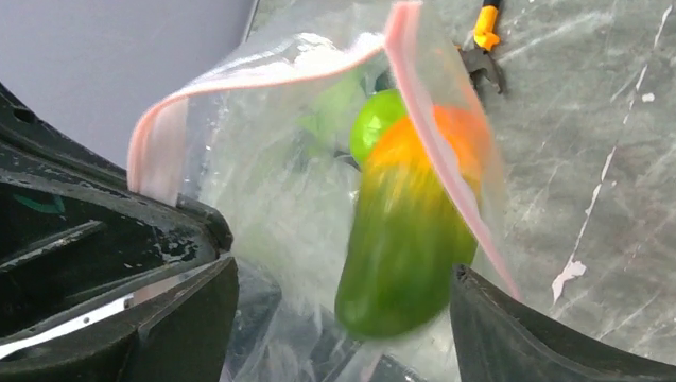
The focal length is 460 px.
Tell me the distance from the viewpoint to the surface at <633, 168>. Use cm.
It's 30 cm away.

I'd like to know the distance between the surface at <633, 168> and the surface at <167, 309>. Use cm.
Approximately 31 cm.

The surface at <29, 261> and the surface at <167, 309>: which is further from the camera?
The surface at <29, 261> is deeper.

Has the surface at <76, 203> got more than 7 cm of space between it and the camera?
Yes.

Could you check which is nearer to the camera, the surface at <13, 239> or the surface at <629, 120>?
The surface at <13, 239>, it seems.

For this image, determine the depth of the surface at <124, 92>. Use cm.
It's roughly 63 cm from the lens.

